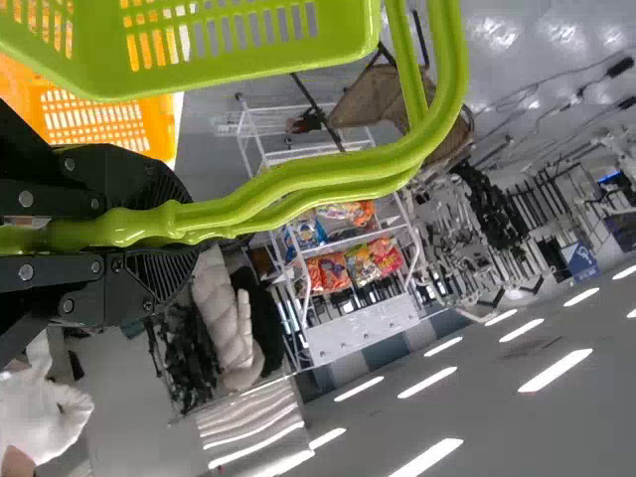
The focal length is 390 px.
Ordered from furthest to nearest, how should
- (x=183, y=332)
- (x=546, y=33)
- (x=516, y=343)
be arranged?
(x=516, y=343)
(x=183, y=332)
(x=546, y=33)

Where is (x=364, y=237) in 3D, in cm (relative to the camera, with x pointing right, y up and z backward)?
(24.9, -1.2, -208.1)

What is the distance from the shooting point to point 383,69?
1.608 metres

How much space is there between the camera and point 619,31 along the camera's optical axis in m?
2.974

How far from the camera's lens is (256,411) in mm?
3931

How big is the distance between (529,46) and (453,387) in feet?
15.249

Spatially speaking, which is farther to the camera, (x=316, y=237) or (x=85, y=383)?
(x=85, y=383)

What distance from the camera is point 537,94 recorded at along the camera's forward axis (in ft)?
11.763

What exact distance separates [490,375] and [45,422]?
209.28 inches

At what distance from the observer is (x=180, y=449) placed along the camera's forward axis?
380.9cm

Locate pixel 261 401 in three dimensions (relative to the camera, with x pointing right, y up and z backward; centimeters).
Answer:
(-56.6, -171.0, -397.2)

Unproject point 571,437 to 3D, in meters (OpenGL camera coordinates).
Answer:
(1.981, -1.582, -3.006)

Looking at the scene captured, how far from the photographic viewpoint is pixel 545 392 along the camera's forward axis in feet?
13.478

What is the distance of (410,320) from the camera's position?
2259mm

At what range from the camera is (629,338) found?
468.2 cm

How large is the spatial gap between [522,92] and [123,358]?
4.904m

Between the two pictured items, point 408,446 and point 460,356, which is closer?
point 408,446

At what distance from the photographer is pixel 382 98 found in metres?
1.862

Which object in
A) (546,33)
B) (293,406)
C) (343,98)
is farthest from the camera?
(293,406)

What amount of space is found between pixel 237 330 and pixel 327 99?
2.208 meters

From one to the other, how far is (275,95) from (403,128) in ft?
2.419

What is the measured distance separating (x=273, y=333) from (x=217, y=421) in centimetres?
107.0

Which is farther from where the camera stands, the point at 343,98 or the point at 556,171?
the point at 556,171
